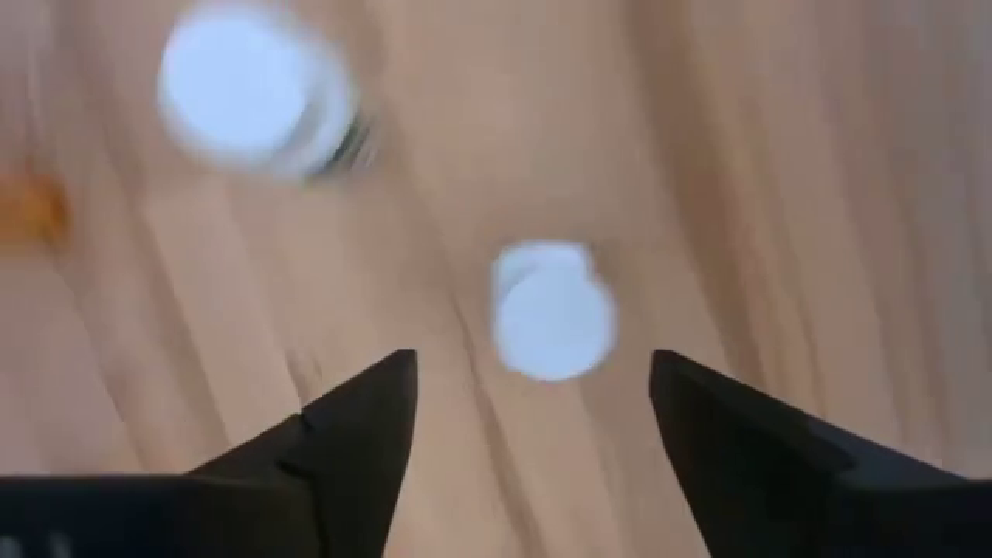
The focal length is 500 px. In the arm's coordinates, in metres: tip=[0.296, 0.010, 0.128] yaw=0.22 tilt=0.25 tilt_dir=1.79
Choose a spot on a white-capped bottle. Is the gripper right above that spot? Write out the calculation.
White-capped bottle: at (552, 310)
Going straight down, the gripper lands at: (523, 320)
Error right in the picture ≈ 0.010 m
Error up in the picture ≈ 0.003 m
Picture right, in the arm's axes = (cos(yaw), sin(yaw)) = (cos(0.22), sin(0.22)) = (0.976, 0.218)
Picture up, in the arm's axes = (-sin(yaw), cos(yaw)) = (-0.218, 0.976)
Move = error right × picture right + error up × picture up = 0.010 × (0.976, 0.218) + 0.003 × (-0.218, 0.976) = (0.009, 0.005) m
Goal = tip + move = (0.296, 0.010) + (0.009, 0.005) = (0.305, 0.015) m
Length of the move = √(0.009² + 0.005²) = 0.010 m
Lined up (within 0.02 m)? 0.010 < 0.02, so yes
